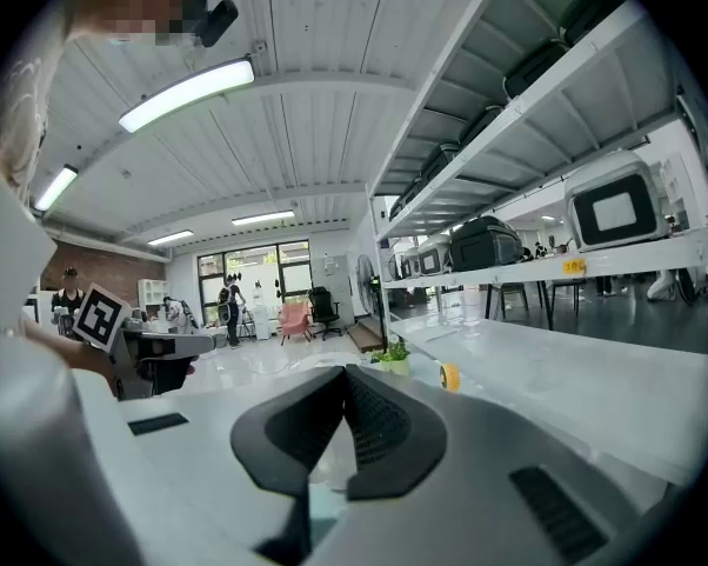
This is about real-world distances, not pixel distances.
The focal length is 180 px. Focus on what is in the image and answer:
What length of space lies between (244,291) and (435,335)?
4640 mm

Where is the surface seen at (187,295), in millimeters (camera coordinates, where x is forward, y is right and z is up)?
(3755, -4552, -381)

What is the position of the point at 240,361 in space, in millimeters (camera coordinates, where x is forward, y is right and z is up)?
(2717, -2032, -1438)

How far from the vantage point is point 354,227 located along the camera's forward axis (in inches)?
185.54

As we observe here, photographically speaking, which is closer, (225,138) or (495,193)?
(495,193)

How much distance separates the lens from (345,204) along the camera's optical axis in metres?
3.83

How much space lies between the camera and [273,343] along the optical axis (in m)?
3.77

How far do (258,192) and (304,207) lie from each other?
3.696ft

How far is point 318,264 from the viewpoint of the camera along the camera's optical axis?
14.337 ft

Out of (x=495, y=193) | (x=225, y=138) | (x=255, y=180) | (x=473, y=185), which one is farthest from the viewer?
(x=255, y=180)

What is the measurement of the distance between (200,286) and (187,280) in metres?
0.42

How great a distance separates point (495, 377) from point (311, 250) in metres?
4.47

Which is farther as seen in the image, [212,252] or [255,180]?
[212,252]

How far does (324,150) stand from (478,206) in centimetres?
208.6

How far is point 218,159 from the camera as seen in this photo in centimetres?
168.8

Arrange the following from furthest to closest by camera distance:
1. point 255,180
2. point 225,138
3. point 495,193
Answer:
point 255,180, point 225,138, point 495,193

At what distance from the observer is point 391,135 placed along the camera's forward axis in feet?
6.25

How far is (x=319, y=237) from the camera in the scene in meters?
4.57

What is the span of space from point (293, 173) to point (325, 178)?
1.807 feet

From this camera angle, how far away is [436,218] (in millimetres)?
1203

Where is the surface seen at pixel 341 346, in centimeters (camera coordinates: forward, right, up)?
(312.5, -21.9, -115.7)

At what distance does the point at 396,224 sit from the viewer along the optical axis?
114.1cm

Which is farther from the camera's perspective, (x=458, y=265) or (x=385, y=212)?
(x=385, y=212)
